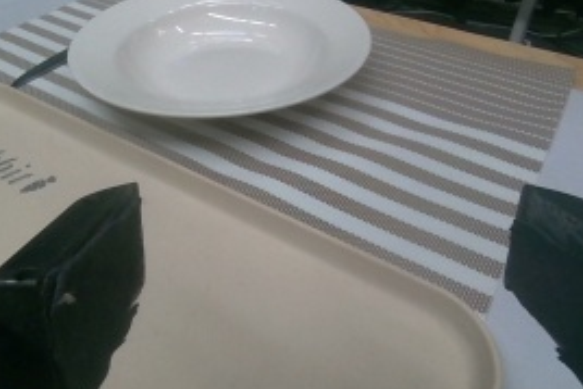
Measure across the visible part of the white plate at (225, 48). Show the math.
Physical size: about 20.6 cm
Edges: (70, 48), (368, 48)
Size in the image = 368 - 70 = 298 px
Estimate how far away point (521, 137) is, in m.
0.302
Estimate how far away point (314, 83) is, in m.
0.302
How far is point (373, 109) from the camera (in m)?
0.328
